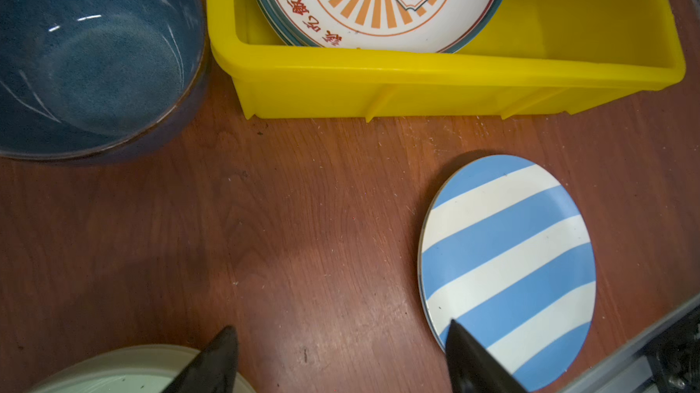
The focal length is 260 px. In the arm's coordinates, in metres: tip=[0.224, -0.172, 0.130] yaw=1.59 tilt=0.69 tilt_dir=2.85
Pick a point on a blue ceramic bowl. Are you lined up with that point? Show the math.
Blue ceramic bowl: at (91, 36)
Spot straight below the gripper: (303, 284)
Offset right in the picture ~ -0.155 m
Offset up in the picture ~ 0.167 m
Picture right, in the arm's axes = (cos(yaw), sin(yaw)) = (cos(1.59), sin(1.59)) = (-0.019, 1.000)
Picture up, in the arm's axes = (-sin(yaw), cos(yaw)) = (-1.000, -0.019)
Move = offset right * picture right + offset up * picture up = -0.155 * (-0.019, 1.000) + 0.167 * (-1.000, -0.019) = (-0.164, -0.158) m
Target = tip + move = (0.224, -0.172) + (-0.164, -0.158) = (0.060, -0.330) m
Length of the move = sqrt((-0.164)**2 + (-0.158)**2) = 0.228 m
Lined up (within 0.02 m)? 0.228 >= 0.02, so no
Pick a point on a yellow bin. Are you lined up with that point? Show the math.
Yellow bin: at (566, 50)
Spot straight below the gripper: (303, 284)
Offset right in the picture ~ 0.286 m
Offset up in the picture ~ 0.229 m
Picture right, in the arm's axes = (cos(yaw), sin(yaw)) = (cos(1.59), sin(1.59)) = (-0.019, 1.000)
Picture up, in the arm's axes = (-sin(yaw), cos(yaw)) = (-1.000, -0.019)
Move = offset right * picture right + offset up * picture up = 0.286 * (-0.019, 1.000) + 0.229 * (-1.000, -0.019) = (-0.234, 0.282) m
Target = tip + move = (0.224, -0.172) + (-0.234, 0.282) = (-0.010, 0.110) m
Length of the move = sqrt((-0.234)**2 + 0.282**2) = 0.366 m
Lined up (within 0.02 m)? 0.366 >= 0.02, so no
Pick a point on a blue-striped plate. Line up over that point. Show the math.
Blue-striped plate: at (506, 269)
Spot straight below the gripper: (303, 284)
Offset right in the picture ~ 0.198 m
Offset up in the picture ~ 0.005 m
Picture right, in the arm's axes = (cos(yaw), sin(yaw)) = (cos(1.59), sin(1.59)) = (-0.019, 1.000)
Picture up, in the arm's axes = (-sin(yaw), cos(yaw)) = (-1.000, -0.019)
Move = offset right * picture right + offset up * picture up = 0.198 * (-0.019, 1.000) + 0.005 * (-1.000, -0.019) = (-0.009, 0.198) m
Target = tip + move = (0.224, -0.172) + (-0.009, 0.198) = (0.215, 0.026) m
Length of the move = sqrt((-0.009)**2 + 0.198**2) = 0.198 m
Lined up before moving (within 0.02 m)? 0.198 >= 0.02, so no
